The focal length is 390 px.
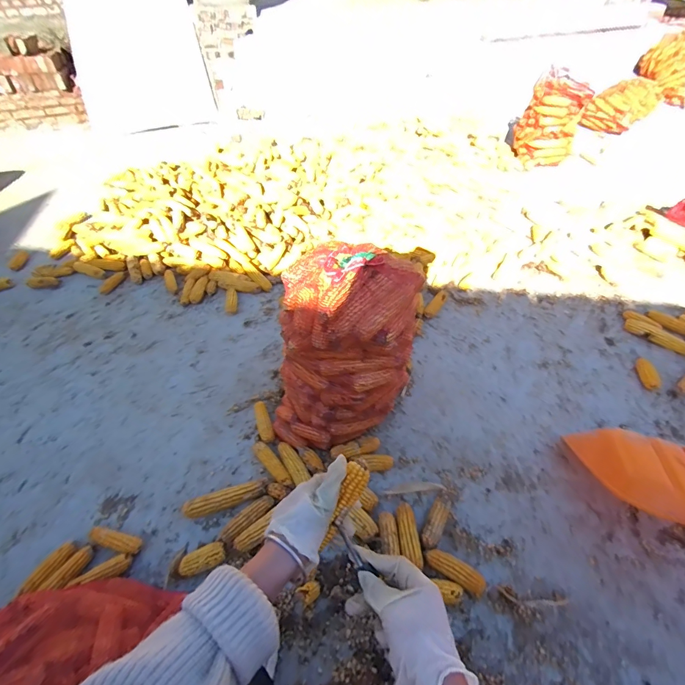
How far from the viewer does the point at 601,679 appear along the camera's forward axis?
76.6cm

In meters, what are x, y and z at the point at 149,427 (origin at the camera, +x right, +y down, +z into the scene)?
(-0.588, 0.258, 1.198)

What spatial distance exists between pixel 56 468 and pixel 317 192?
186.7 cm

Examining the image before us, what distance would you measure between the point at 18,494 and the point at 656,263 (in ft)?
8.517

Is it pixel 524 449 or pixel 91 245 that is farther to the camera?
pixel 91 245

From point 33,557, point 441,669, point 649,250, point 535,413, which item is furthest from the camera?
point 649,250

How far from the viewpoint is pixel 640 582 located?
89.3cm

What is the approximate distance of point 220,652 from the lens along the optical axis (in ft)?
1.111

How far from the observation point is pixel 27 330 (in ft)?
5.102

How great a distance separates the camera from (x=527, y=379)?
1324 millimetres

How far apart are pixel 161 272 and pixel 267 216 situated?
0.580 metres

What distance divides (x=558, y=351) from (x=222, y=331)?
1247 mm

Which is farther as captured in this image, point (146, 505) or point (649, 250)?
point (649, 250)

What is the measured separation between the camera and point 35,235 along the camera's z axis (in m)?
2.262

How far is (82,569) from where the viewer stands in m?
0.893

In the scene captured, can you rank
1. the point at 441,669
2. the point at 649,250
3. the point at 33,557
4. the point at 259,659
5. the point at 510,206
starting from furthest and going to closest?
the point at 510,206 → the point at 649,250 → the point at 33,557 → the point at 259,659 → the point at 441,669

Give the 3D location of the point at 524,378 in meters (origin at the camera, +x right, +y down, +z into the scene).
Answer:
(0.616, 0.123, 1.325)

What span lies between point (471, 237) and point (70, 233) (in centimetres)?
208.6

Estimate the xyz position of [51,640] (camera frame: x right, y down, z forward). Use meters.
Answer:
(-0.539, 0.552, 0.726)

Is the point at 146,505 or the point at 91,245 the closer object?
the point at 146,505

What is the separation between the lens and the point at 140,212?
203.2 centimetres

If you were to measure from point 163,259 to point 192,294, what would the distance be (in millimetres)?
310

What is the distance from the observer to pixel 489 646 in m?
0.805
